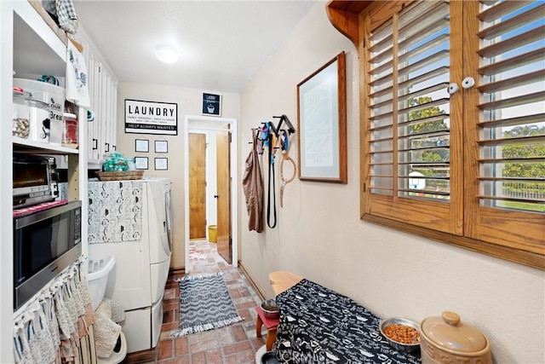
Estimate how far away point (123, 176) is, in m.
2.06
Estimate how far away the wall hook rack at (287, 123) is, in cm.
212.0
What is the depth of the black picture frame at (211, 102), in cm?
369.5
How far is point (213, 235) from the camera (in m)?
5.18
